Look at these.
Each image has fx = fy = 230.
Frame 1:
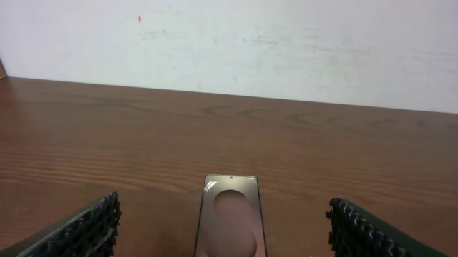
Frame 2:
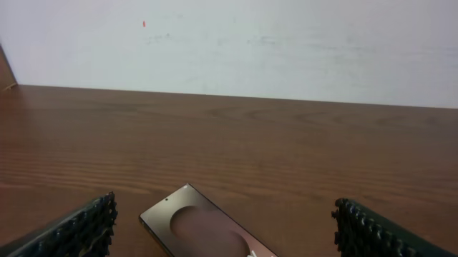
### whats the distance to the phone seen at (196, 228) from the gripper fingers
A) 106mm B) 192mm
B) 192mm

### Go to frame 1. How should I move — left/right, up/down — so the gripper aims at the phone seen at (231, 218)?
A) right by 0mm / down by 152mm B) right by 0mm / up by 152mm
A) right by 0mm / down by 152mm

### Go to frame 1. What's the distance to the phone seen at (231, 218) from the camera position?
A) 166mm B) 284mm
B) 284mm

